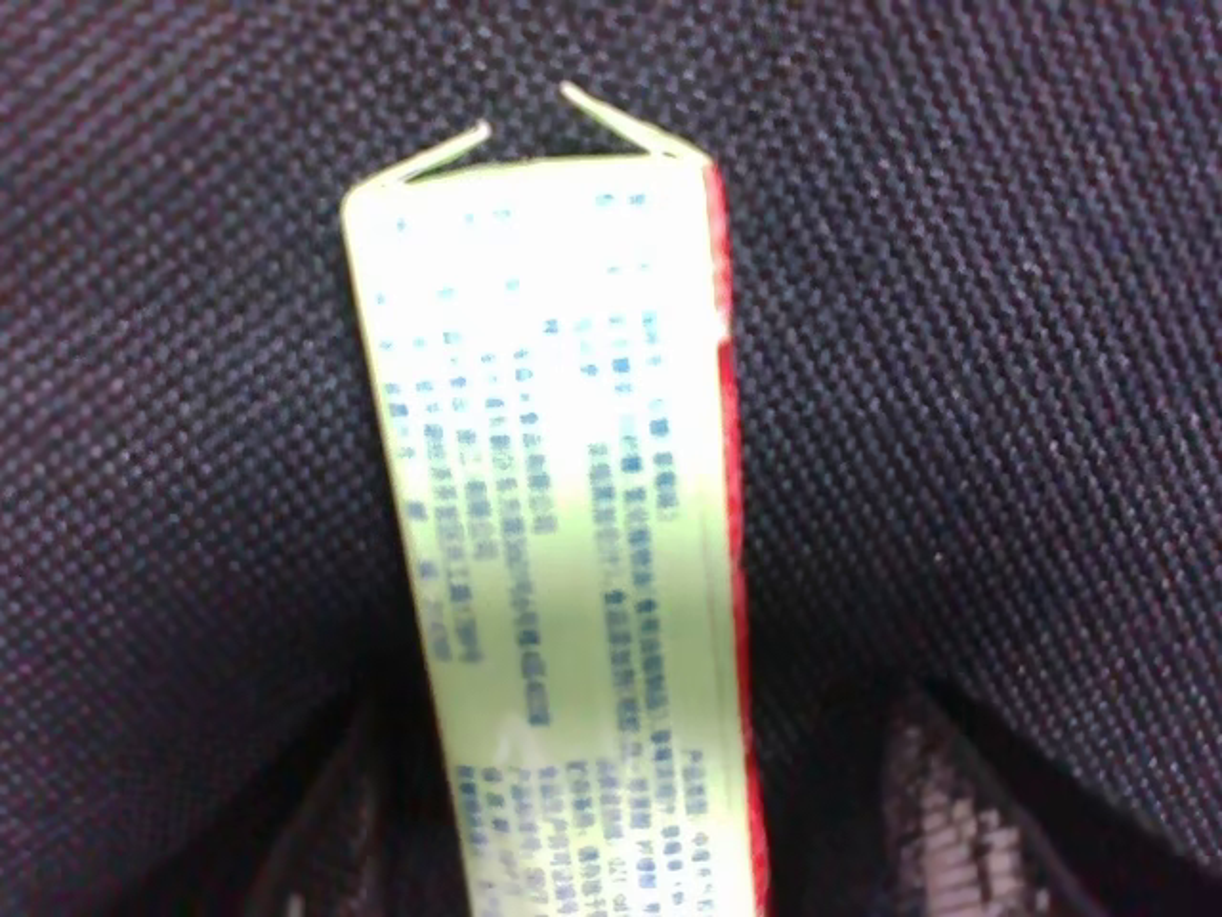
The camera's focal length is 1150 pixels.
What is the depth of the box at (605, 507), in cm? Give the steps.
True span ≈ 2.9 cm
Edges: (399, 528), (737, 494)
Span in pixels = √((737 − 399)² + (528 − 494)²) = 340 px
Depth = focal length × true span ÷ span in pixels = 1150 × 2.9 ÷ 340 = 9.8 cm
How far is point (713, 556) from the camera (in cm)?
9.8
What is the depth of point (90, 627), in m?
0.117
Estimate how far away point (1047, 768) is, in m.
0.098
